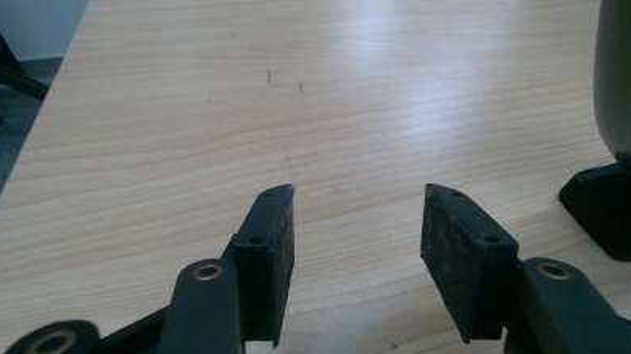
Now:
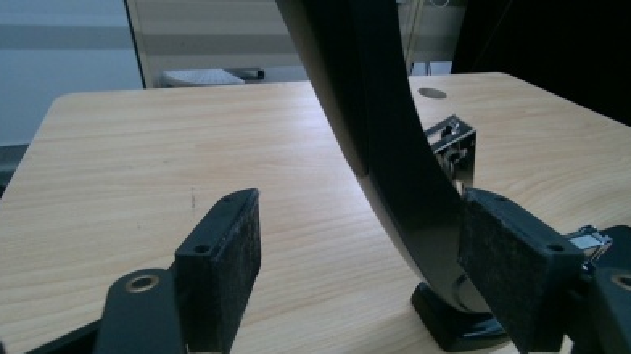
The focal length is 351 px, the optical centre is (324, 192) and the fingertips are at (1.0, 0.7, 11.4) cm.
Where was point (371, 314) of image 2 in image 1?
[506, 209]
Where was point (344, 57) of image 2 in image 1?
out of view
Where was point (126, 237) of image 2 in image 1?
[196, 111]
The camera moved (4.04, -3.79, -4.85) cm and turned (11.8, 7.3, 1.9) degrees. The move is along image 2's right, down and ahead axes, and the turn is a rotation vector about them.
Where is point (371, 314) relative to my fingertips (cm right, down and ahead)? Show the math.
Match in image 1: (506, 209)
Lens distortion: small
With the camera's turn undone = (506, 209) rotated by (-11.8, -7.3, -1.9) degrees = (458, 275)
Disparity in x = 458 - 371 = 87 px
Pixels from centre = 458 - 324 = 134 px
Depth = (focal length · move right - pixels from centre · move ahead) / disparity = (351 · 4.04 - 134 · (-4.85)) / 87 = (1418.04 - (-649.9)) / 87 = 2067.94 / 87 = 23.8 cm
Right of the camera = (x - centre x) · depth / focal length = (371 - 324) · 23.8 / 351 = 3.2 cm
Down from the camera = (y - centre y) · depth / focal length = (314 - 192) · 23.8 / 351 = 8.3 cm
From the fingertips = (right, down, depth) - fingertips = (3.2, 8.3, 23.8) - (1.0, 0.7, 11.4) = (2.2, 7.6, 12.4) cm
Between the fingers? no
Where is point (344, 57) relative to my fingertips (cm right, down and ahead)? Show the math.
Match in image 1: out of view, so can't triangulate
Depth ≈ 9.0 cm
Right of the camera = (x - centre x) · depth / focal length = (344 - 324) · 9.0 / 351 = 0.5 cm
Down from the camera = (y - centre y) · depth / focal length = (57 - 192) · 9.0 / 351 = -3.5 cm
From the fingertips = (right, down, depth) - fingertips = (0.5, -3.5, 9.0) - (1.0, 0.7, 11.4) = (-0.5, -4.2, -2.4) cm
Between the fingers? no
